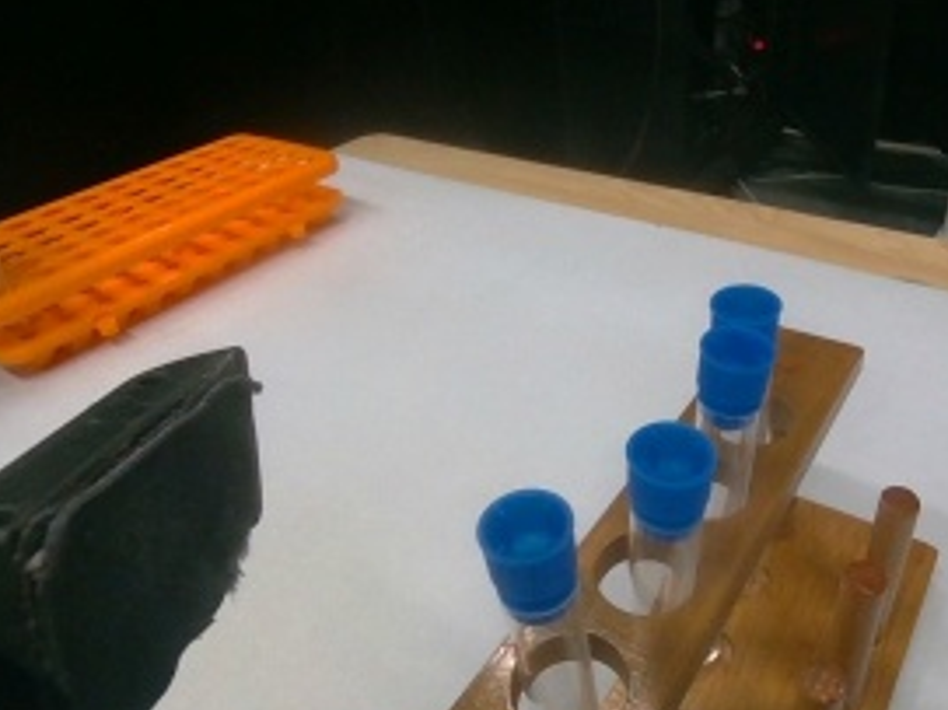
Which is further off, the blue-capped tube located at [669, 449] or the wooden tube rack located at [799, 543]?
The wooden tube rack
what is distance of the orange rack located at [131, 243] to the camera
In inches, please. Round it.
About 17 in
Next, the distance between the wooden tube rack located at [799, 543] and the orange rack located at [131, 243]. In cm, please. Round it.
About 39 cm
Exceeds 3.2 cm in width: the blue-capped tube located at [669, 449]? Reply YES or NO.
NO
